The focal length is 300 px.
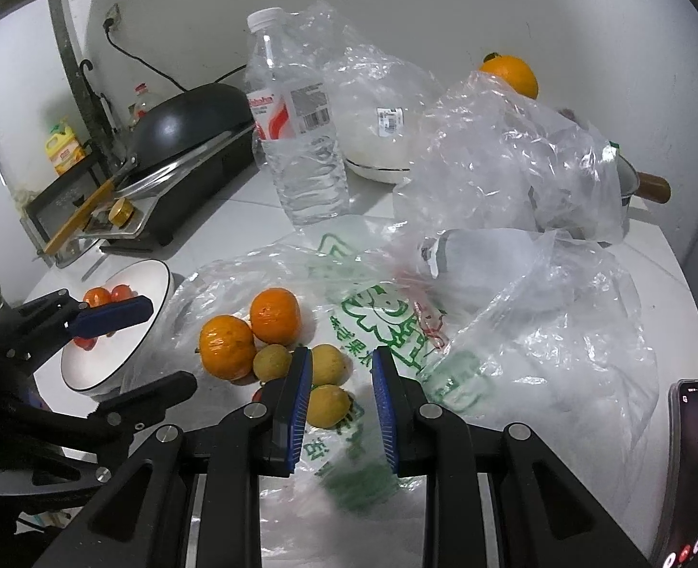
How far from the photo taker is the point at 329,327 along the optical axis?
0.22 m

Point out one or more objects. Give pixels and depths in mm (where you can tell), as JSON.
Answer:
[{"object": "white plate", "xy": [105, 356], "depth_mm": 230}, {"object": "bowl", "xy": [379, 167], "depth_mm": 310}, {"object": "yellow fruits", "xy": [328, 404], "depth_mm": 153}, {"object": "phone", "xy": [691, 472]}]

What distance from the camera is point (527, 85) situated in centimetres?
28.4

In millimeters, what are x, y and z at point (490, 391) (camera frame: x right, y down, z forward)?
(82, 63, 150)

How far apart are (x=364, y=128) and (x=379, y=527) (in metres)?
0.36

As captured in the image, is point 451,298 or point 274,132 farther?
point 274,132

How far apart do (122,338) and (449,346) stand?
0.31 meters

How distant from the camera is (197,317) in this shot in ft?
0.68

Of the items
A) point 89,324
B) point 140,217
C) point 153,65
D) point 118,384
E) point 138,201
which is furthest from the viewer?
point 153,65

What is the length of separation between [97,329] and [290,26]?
0.27m

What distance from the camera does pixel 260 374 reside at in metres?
0.18

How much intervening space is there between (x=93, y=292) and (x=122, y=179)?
0.27 meters

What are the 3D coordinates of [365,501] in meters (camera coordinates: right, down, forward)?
(0.010, 0.116, 0.127)

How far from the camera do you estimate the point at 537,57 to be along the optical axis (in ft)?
1.01

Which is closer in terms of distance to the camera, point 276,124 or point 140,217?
point 276,124

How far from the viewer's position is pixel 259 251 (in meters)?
0.23

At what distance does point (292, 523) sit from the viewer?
12.3 cm

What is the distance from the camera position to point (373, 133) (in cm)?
30.4
